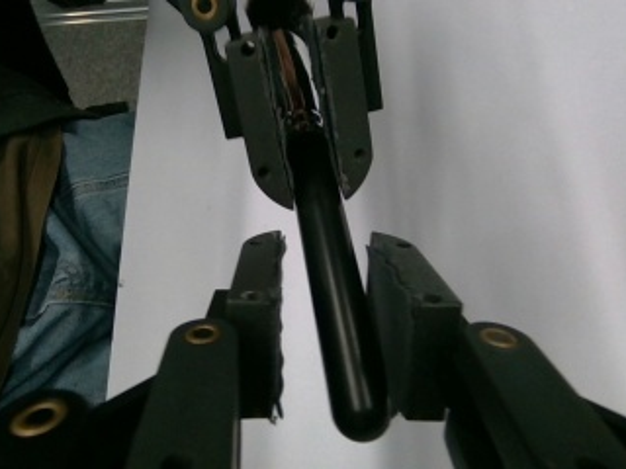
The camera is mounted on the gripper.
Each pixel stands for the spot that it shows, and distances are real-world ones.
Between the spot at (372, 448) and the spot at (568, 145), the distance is 17.7 cm.
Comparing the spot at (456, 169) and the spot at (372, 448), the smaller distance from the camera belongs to the spot at (372, 448).
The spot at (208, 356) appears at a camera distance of 6.2 cm.
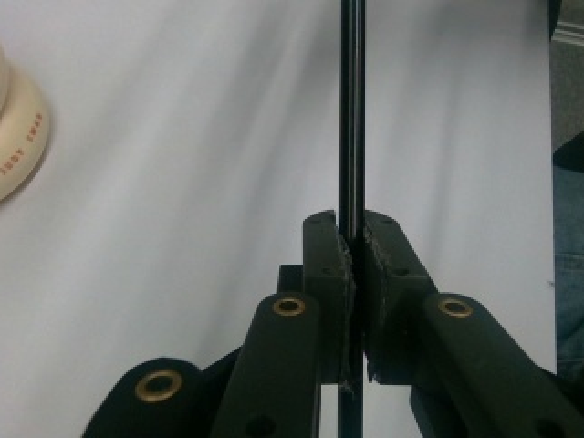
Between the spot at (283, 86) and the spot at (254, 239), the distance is 10.1 cm.
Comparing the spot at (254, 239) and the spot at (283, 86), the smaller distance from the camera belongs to the spot at (254, 239).
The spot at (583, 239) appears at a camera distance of 28.4 cm.
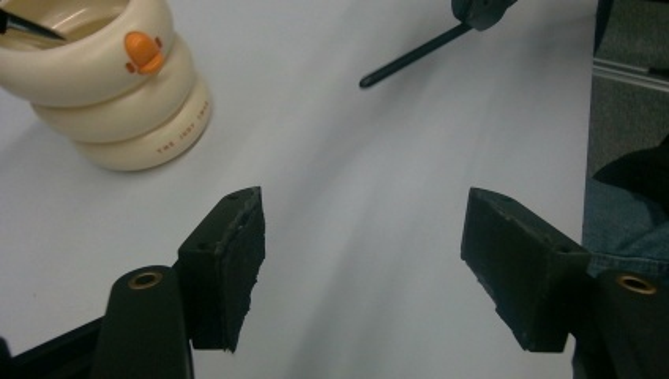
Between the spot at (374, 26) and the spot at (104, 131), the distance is 24.3 cm.
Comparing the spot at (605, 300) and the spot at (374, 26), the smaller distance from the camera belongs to the spot at (605, 300).
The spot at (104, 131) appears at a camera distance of 21.1 cm.
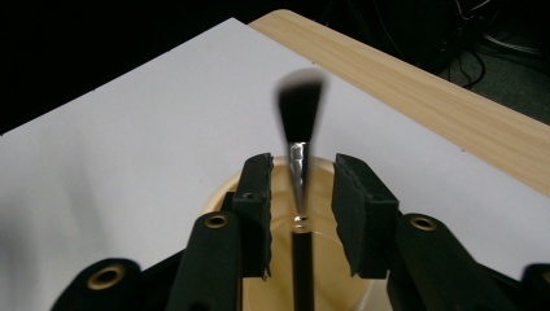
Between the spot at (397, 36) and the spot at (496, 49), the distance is 58.8 cm.
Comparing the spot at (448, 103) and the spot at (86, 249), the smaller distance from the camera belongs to the spot at (86, 249).
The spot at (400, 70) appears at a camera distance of 36.5 cm.
